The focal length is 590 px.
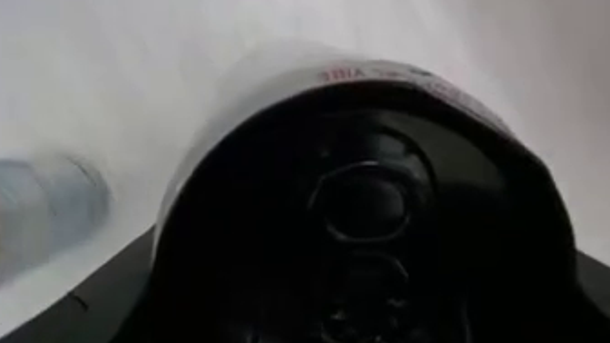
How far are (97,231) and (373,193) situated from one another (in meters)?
0.273

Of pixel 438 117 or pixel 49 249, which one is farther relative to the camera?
pixel 49 249

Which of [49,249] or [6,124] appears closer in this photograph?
[49,249]

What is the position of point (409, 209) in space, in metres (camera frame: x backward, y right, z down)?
(-0.084, 0.015, 0.005)

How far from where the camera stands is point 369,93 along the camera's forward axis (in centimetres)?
7.9

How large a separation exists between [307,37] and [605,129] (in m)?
0.172

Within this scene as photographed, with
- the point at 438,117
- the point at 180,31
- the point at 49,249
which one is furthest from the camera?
the point at 180,31

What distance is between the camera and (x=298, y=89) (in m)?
0.081

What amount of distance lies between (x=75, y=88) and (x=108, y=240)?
0.285 ft

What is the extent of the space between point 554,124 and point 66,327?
0.312 meters

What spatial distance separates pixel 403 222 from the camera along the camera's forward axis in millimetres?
85

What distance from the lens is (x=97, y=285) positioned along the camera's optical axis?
0.078m

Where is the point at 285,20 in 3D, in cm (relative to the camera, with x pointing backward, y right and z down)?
(-32.0, -1.1, -8.3)

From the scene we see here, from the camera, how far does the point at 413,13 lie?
0.321 metres

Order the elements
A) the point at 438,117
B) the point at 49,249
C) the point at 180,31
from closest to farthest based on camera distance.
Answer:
the point at 438,117 < the point at 49,249 < the point at 180,31

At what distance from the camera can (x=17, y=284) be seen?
0.330 m

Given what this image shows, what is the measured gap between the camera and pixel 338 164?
8.3 cm

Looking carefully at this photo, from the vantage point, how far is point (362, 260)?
8.6 centimetres

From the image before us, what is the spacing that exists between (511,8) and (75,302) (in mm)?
305

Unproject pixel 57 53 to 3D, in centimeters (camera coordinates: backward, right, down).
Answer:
(-32.0, -13.7, -6.5)

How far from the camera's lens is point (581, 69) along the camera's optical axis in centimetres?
32.5

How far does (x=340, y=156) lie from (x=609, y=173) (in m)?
0.297

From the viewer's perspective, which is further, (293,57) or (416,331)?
(293,57)
